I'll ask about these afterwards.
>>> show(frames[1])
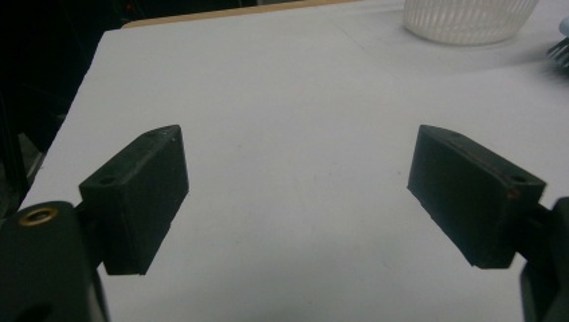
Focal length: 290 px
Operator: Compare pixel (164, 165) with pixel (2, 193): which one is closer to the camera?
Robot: pixel (164, 165)
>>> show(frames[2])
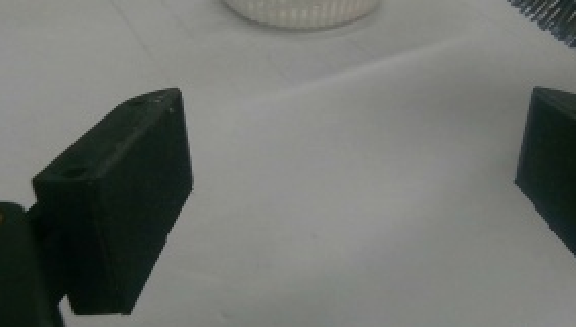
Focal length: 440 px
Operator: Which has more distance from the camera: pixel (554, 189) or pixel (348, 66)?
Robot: pixel (348, 66)
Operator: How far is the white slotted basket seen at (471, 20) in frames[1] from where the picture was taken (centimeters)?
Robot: 28.1
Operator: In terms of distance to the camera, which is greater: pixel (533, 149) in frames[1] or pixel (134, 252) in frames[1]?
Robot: pixel (533, 149) in frames[1]
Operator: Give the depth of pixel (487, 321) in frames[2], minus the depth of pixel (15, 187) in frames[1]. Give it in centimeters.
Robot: -90.3
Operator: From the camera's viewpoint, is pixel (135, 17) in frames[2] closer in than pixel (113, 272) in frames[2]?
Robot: Nope.
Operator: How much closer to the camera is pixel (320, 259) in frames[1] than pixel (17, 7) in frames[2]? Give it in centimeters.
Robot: 16.3
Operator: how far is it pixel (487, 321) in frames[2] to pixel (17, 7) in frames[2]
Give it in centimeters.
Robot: 32.8
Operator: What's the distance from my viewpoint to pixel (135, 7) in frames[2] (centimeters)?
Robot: 30.9
